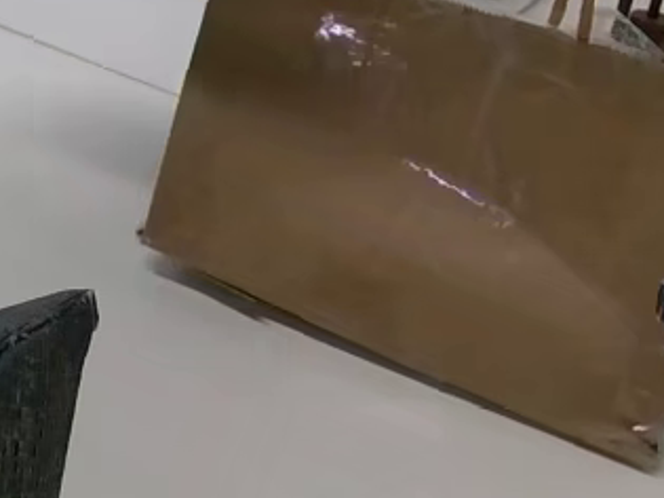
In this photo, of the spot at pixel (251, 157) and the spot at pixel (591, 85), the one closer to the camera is the spot at pixel (591, 85).
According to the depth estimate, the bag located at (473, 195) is 277 millimeters from the camera.
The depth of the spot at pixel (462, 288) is 277 millimeters.
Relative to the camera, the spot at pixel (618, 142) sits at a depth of 258 millimeters.
